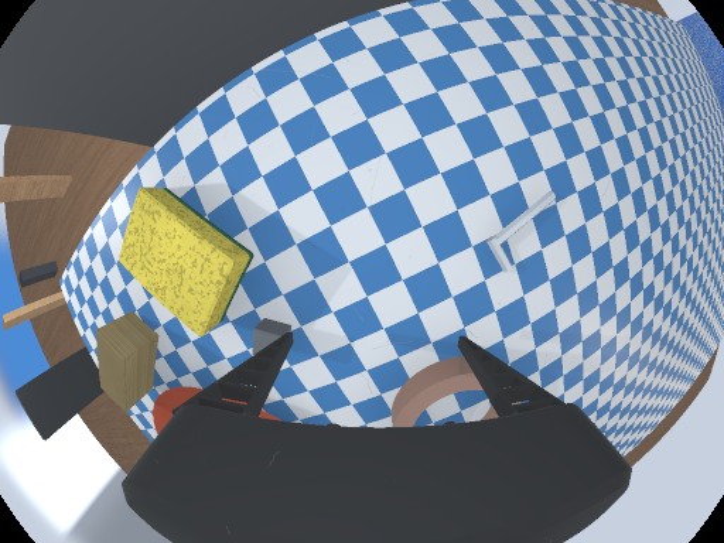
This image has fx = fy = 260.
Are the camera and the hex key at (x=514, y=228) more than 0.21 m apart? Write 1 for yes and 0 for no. 0
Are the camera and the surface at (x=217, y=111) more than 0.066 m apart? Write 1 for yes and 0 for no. 1
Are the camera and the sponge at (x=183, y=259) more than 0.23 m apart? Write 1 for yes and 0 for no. 0
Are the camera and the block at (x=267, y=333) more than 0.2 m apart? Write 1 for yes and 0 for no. 0
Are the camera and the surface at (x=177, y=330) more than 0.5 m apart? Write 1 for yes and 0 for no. 0
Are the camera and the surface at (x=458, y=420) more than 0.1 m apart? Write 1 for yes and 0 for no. 1
